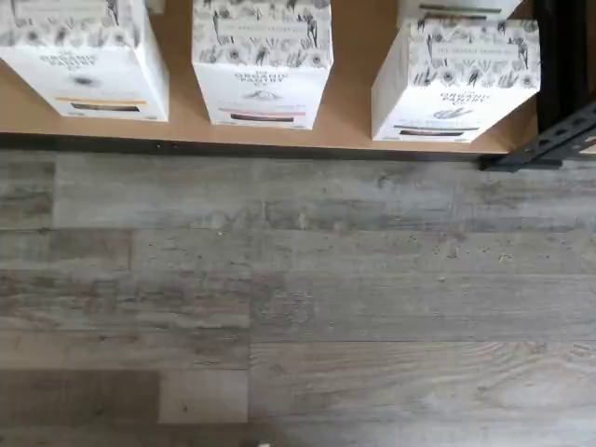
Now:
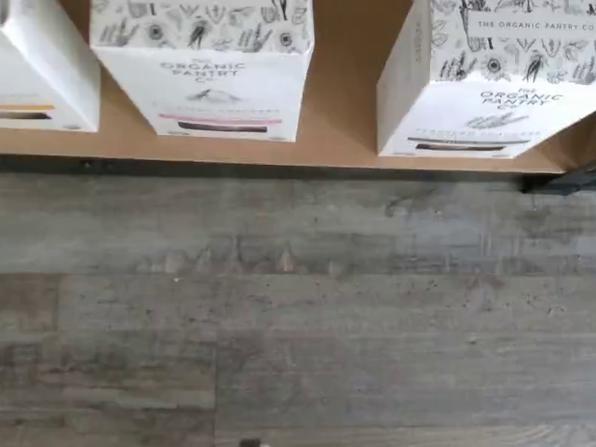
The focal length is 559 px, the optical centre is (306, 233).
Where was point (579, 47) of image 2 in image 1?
[502, 64]
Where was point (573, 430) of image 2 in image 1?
[516, 346]
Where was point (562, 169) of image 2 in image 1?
[506, 150]
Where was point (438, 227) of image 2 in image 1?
[416, 195]
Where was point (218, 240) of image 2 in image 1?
[251, 204]
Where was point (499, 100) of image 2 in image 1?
[453, 98]
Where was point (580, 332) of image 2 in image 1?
[522, 274]
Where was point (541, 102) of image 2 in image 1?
[480, 100]
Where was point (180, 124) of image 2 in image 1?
[232, 115]
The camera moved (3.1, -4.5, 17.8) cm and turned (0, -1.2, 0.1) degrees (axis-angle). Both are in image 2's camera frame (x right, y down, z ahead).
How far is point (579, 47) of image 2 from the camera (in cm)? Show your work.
In image 1: (502, 64)
Lens distortion: small
Corrected for the turn = (502, 64) rotated by (0, 1.2, -0.1) degrees = (515, 62)
Shift in x = 515 − 579 = -64 px
Pixels from centre = 515 − 306 = 209 px
Depth = (focal length × move right − pixels from centre × move ahead) / shift = (559 × 3.1 − 209 × 17.8) / (-64) = (1732.9 − 3720.2) / (-64) = -1987.3 / (-64) = 31.1 cm
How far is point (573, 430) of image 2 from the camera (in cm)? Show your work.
In image 1: (516, 346)
Lens distortion: small
Corrected for the turn = (516, 346) rotated by (0, 1.2, -0.1) degrees = (530, 347)
Shift in y = 347 − 430 = -83 px
Pixels from centre = 347 − 233 = 114 px
Depth = (focal length × move down − pixels from centre × move ahead) / shift = (559 × (-4.5) − 114 × 17.8) / (-83) = (-2515.5 − 2029.2) / (-83) = -4544.7 / (-83) = 54.8 cm
